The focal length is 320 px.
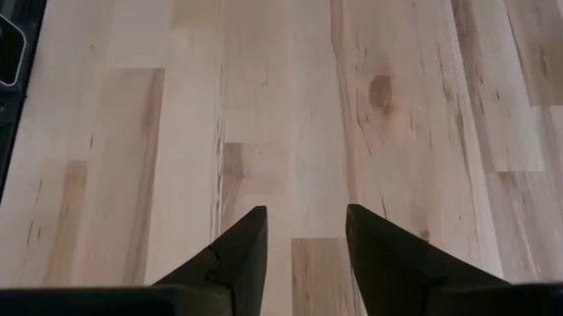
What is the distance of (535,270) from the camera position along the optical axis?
0.196 metres

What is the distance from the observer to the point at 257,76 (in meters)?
0.229

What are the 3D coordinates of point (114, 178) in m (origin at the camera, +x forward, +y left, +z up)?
(0.204, 0.108, -0.013)

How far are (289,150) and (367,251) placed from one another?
0.134 metres

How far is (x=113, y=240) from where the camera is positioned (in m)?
0.192

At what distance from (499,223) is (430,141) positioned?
0.222 feet

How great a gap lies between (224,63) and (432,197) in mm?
171

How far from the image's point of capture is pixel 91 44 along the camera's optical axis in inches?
9.16

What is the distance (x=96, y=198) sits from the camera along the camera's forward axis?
0.655 ft

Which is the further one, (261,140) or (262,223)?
(261,140)

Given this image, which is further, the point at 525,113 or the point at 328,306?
the point at 525,113

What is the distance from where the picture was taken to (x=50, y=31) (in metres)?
0.235

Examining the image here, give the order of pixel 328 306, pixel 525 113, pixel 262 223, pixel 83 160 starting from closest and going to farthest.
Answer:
pixel 262 223 → pixel 328 306 → pixel 83 160 → pixel 525 113

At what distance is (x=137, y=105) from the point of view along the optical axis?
0.219m

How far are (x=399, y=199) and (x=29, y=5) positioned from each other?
30.5cm

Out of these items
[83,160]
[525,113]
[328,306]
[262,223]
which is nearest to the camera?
[262,223]

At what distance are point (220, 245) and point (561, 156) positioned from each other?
256 mm

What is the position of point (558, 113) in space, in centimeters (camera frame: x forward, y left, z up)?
(22.9, -20.1, 3.3)

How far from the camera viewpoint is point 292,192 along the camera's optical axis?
8.07 inches

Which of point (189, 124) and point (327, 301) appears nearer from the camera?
point (327, 301)

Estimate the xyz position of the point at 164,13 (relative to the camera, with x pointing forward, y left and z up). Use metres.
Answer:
(0.243, 0.089, 0.111)

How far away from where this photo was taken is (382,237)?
7.8cm
